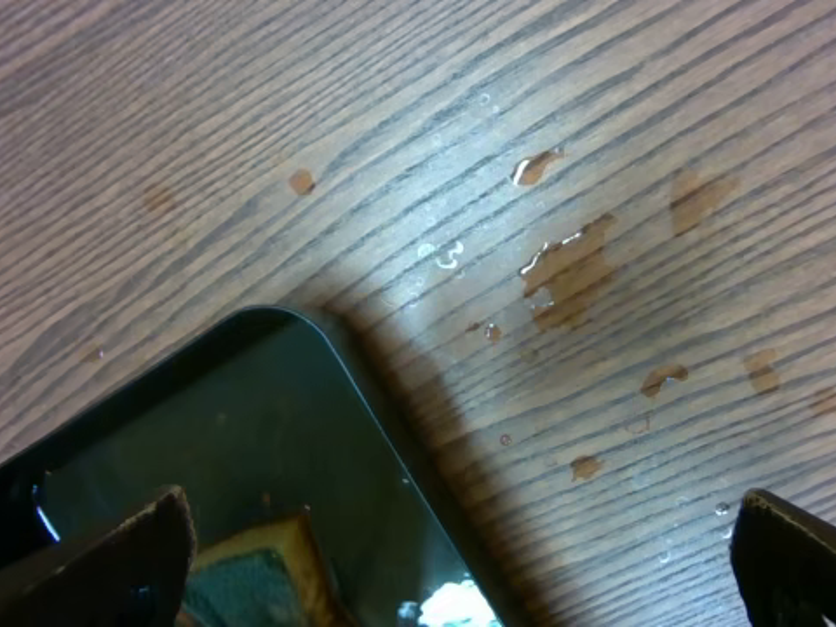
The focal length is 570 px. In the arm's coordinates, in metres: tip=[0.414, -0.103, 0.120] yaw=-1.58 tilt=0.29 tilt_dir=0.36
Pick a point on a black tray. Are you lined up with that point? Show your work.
Black tray: at (204, 453)
Where the gripper would land: (496, 350)
Offset right in the image ≈ -0.124 m
Offset up in the image ≈ -0.049 m
Image right, in the arm's axes = (cos(yaw), sin(yaw)) = (cos(-1.58), sin(-1.58)) = (-0.009, -1.000)
Image up, in the arm's axes = (-sin(yaw), cos(yaw)) = (1.000, -0.009)
Move = offset right * image right + offset up * image up = -0.124 * (-0.009, -1.000) + (-0.049) * (1.000, -0.009) = (-0.048, 0.124) m
New position = tip + move = (0.414, -0.103) + (-0.048, 0.124) = (0.366, 0.021) m
Distance to move = sqrt((-0.048)^2 + 0.124^2) = 0.133 m
Lined up (within 0.02 m)? 0.133 >= 0.02, so no
